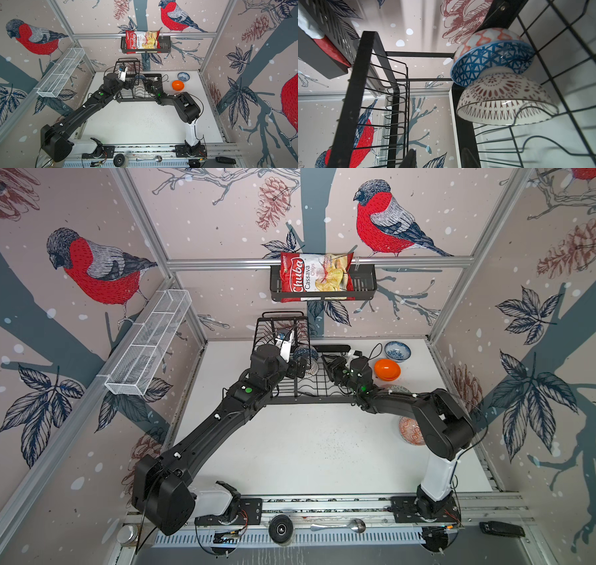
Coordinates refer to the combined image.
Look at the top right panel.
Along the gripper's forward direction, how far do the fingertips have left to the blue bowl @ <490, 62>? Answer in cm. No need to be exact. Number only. 16
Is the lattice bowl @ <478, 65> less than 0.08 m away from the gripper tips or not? no
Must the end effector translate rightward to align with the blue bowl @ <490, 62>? yes
